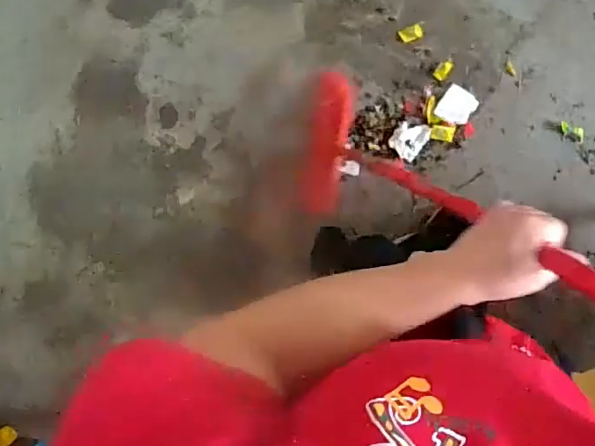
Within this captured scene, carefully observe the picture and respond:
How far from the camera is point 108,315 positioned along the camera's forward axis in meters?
1.450

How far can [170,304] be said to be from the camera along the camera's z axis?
1.397 metres

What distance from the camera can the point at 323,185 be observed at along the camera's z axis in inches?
49.46

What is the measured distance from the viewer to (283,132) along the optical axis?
125.1 centimetres

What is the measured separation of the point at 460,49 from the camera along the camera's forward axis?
44.55 inches

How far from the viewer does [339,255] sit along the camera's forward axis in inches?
51.62

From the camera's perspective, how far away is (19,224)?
145.6cm

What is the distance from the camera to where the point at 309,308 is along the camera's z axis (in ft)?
1.337
